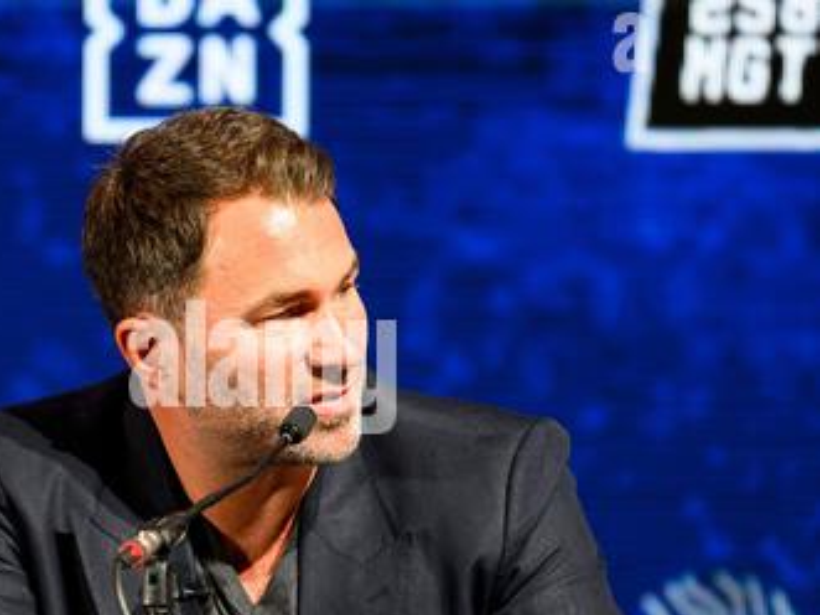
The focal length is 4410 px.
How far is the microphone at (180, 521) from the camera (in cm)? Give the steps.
Edge pixels: (122, 564), (315, 412)
Physical size across the view ≈ 23.2 cm
Size in pixels = √((315 − 122)² + (564 − 412)²) = 246 px
Distance from the camera = focal length × physical size / size in pixels = 4410 × 23.2 / 246 = 415.9 cm
